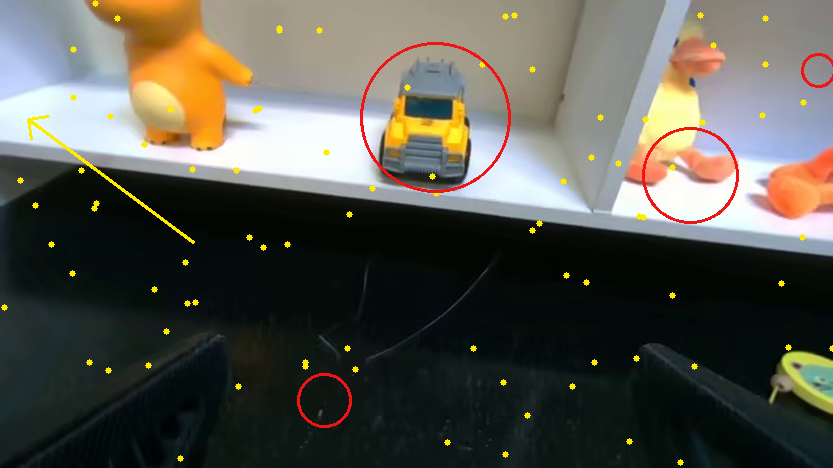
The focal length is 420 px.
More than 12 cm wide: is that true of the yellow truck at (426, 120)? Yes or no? No
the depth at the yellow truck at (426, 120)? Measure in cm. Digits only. 28.2
